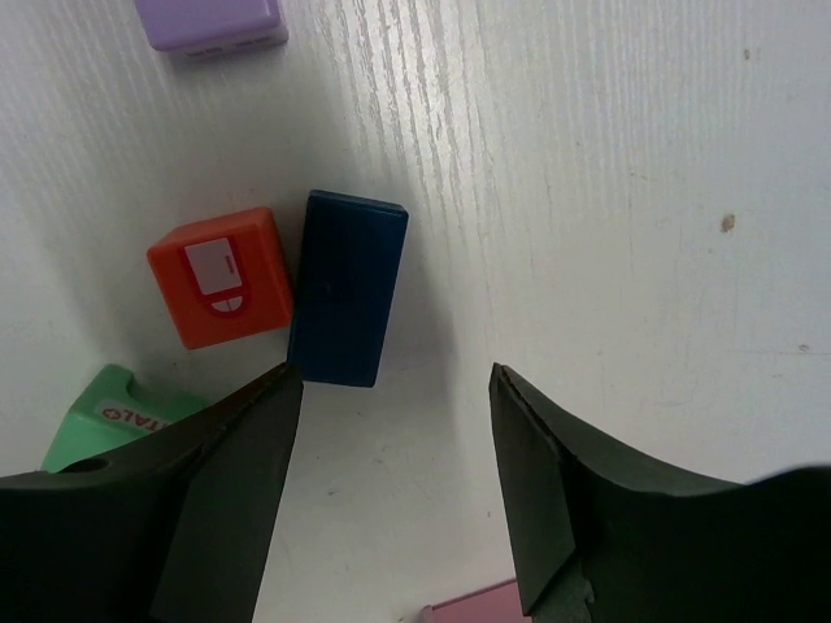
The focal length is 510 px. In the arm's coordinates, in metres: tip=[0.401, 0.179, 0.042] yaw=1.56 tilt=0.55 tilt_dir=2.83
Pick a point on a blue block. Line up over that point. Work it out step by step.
Blue block: at (344, 288)
Spot straight below the gripper: (386, 350)
Offset right in the image ≈ -0.012 m
Offset up in the image ≈ 0.022 m
Image right, in the arm's axes = (cos(yaw), sin(yaw)) = (cos(1.56), sin(1.56)) = (0.011, 1.000)
Image up, in the arm's axes = (-sin(yaw), cos(yaw)) = (-1.000, 0.011)
Move = offset right × image right + offset up × image up = -0.012 × (0.011, 1.000) + 0.022 × (-1.000, 0.011) = (-0.022, -0.012) m
Goal = tip + move = (0.401, 0.179) + (-0.022, -0.012) = (0.379, 0.167) m
Length of the move = √((-0.022)² + (-0.012)²) = 0.025 m
Lined up already (within 0.02 m)? 0.025 ≥ 0.02, so no
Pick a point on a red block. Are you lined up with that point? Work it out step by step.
Red block: at (221, 277)
Spot straight below the gripper: (386, 350)
Offset right in the image ≈ -0.045 m
Offset up in the image ≈ 0.032 m
Image right, in the arm's axes = (cos(yaw), sin(yaw)) = (cos(1.56), sin(1.56)) = (0.011, 1.000)
Image up, in the arm's axes = (-sin(yaw), cos(yaw)) = (-1.000, 0.011)
Move = offset right × image right + offset up × image up = -0.045 × (0.011, 1.000) + 0.032 × (-1.000, 0.011) = (-0.032, -0.045) m
Goal = tip + move = (0.401, 0.179) + (-0.032, -0.045) = (0.369, 0.134) m
Length of the move = √((-0.032)² + (-0.045)²) = 0.055 m
Lined up (within 0.02 m)? 0.055 ≥ 0.02, so no
